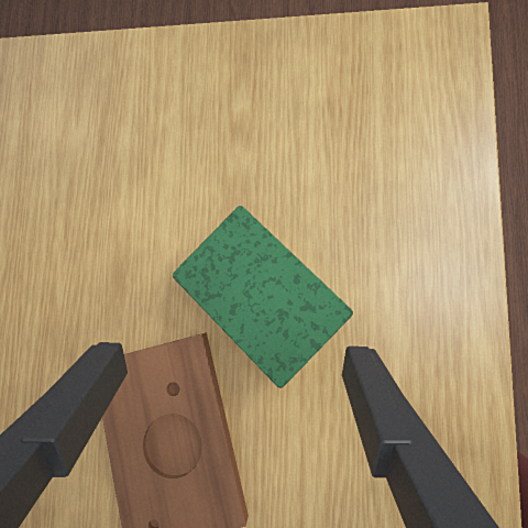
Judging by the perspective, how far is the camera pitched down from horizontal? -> 80 degrees
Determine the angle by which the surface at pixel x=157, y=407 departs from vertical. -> 90 degrees
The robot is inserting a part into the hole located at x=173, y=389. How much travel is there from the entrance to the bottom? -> 0.4 centimetres
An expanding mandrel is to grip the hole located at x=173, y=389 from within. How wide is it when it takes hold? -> 0.9 centimetres
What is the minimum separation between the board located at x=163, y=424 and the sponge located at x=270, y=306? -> 1.8 centimetres
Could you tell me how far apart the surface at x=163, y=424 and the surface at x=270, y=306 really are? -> 11.1 centimetres
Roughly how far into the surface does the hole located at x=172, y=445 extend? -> 0.3 centimetres
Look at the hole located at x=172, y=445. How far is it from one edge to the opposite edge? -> 3.9 centimetres
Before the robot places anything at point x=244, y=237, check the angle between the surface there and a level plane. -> 0 degrees
